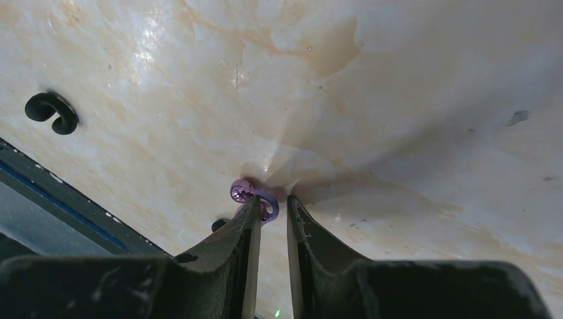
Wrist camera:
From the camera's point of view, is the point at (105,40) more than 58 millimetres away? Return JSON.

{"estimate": true}

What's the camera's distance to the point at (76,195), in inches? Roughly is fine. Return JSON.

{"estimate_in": 11}

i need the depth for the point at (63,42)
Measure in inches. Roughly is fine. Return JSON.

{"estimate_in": 5}

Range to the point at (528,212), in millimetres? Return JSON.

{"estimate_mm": 101}

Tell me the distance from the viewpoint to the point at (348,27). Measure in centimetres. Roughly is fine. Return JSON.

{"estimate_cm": 8}

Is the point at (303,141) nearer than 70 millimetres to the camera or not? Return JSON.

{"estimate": false}

